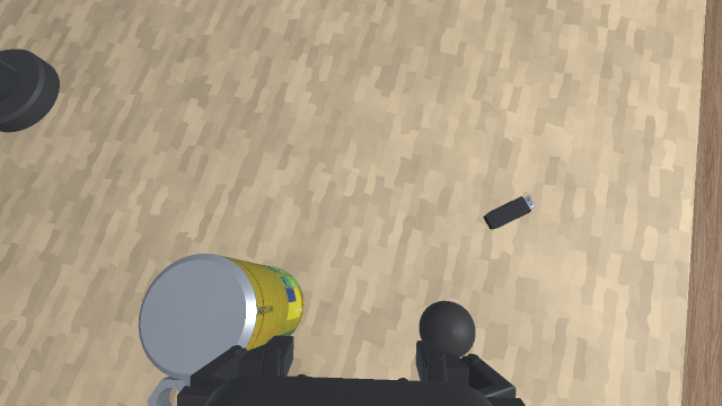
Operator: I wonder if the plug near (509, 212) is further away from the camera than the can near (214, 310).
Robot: Yes
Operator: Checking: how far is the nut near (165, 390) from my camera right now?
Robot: Looks like 27.9 cm.
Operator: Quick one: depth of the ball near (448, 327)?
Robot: The camera is 24.7 cm from the ball near (448, 327).
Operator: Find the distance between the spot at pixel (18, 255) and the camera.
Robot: That's 32.8 cm.
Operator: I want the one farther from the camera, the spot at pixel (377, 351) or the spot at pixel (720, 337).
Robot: The spot at pixel (720, 337) sits farther back.
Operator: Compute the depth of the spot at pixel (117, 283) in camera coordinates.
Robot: The depth is 31.5 cm.
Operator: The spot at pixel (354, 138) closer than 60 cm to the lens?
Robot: Yes
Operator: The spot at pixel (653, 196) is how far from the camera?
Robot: About 30.2 cm from the camera.
